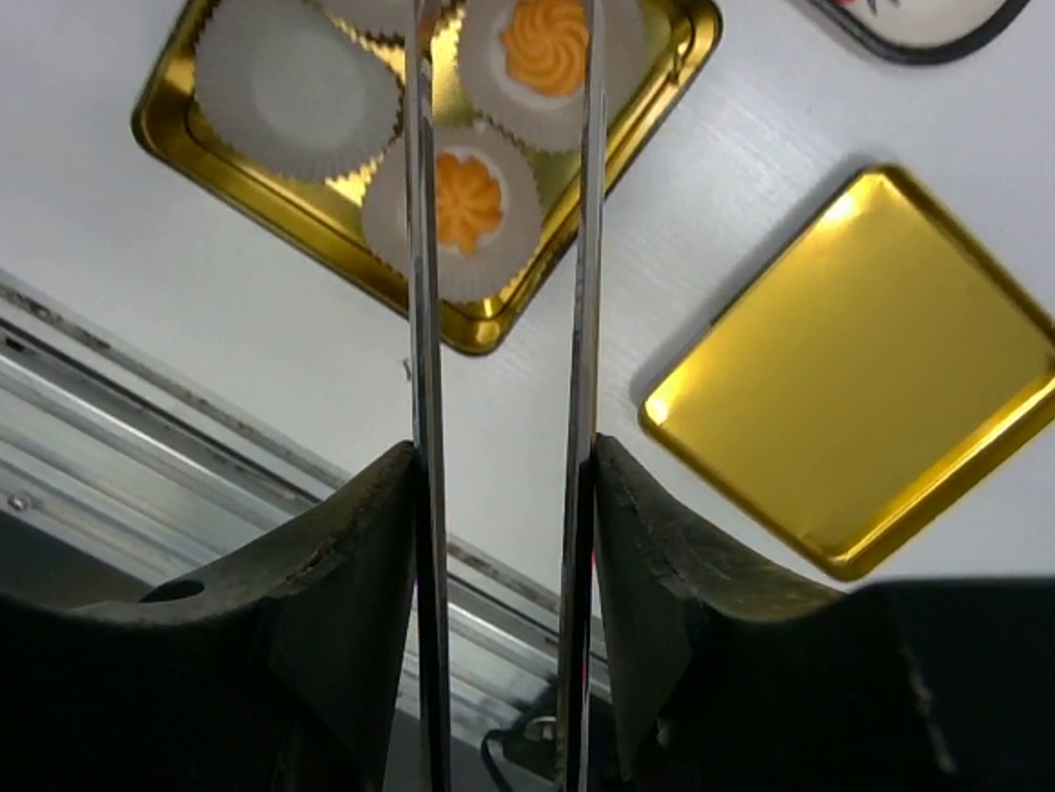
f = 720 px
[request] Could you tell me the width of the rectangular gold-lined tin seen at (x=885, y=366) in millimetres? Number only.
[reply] 179
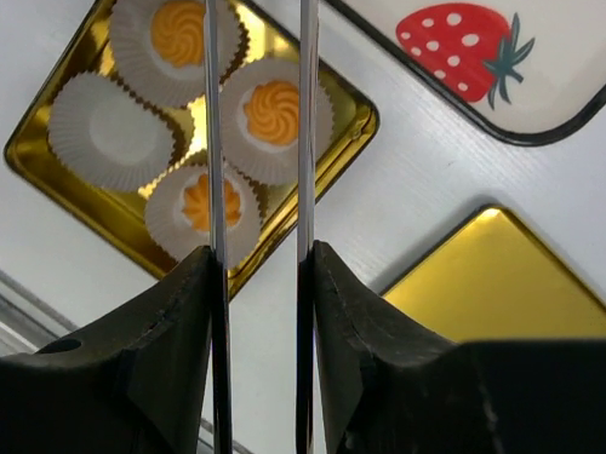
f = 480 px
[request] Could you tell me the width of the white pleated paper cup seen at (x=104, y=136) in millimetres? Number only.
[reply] 81
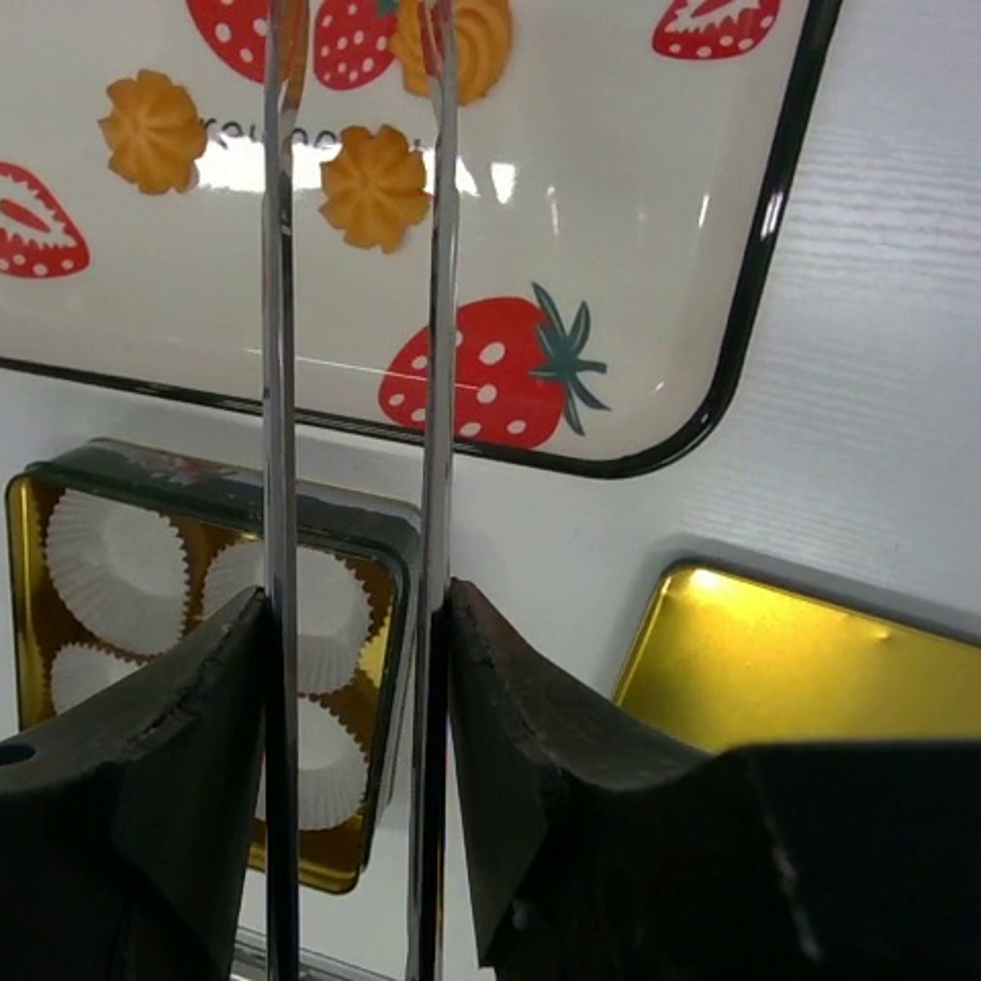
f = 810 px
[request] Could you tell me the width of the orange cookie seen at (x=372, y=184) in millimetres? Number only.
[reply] 39
